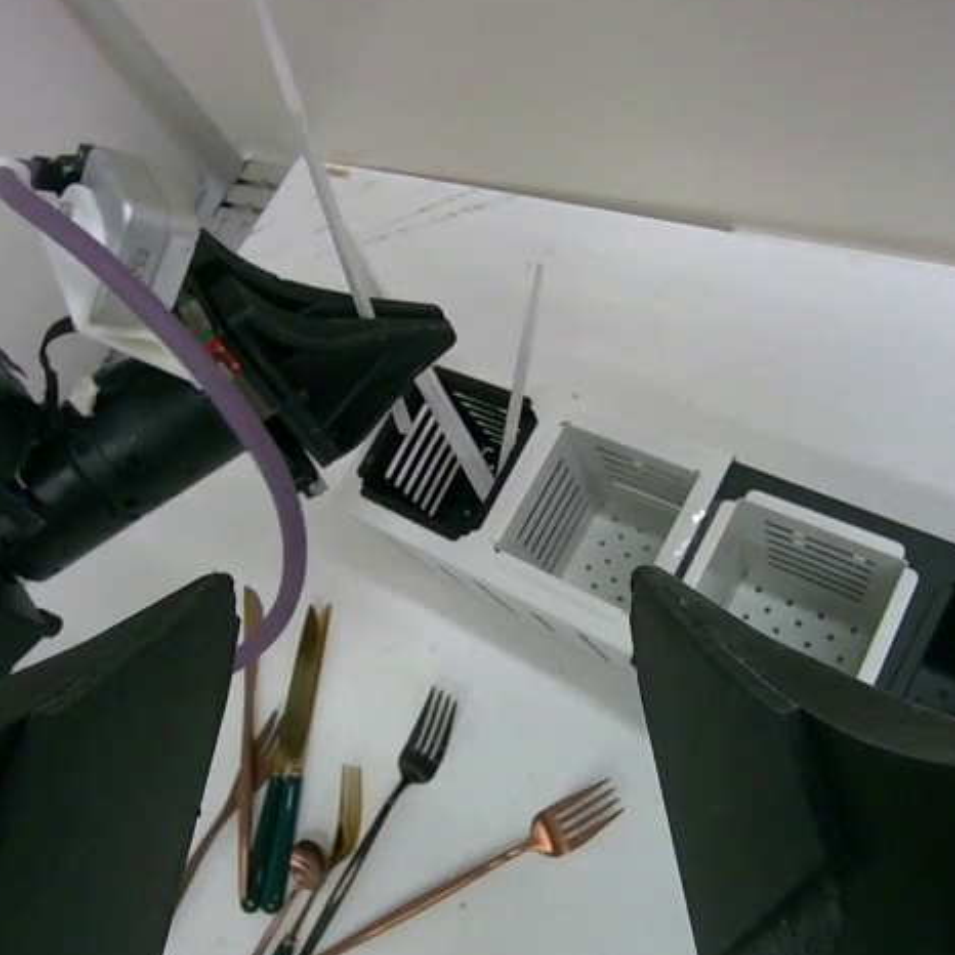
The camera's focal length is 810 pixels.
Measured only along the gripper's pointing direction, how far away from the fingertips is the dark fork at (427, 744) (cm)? 11.9
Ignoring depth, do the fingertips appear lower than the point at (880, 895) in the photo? no
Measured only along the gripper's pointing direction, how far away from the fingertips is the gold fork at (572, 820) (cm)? 6.6
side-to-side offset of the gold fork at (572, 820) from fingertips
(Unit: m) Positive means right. 0.069
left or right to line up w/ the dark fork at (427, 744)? left
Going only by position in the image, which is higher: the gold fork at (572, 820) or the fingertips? the fingertips
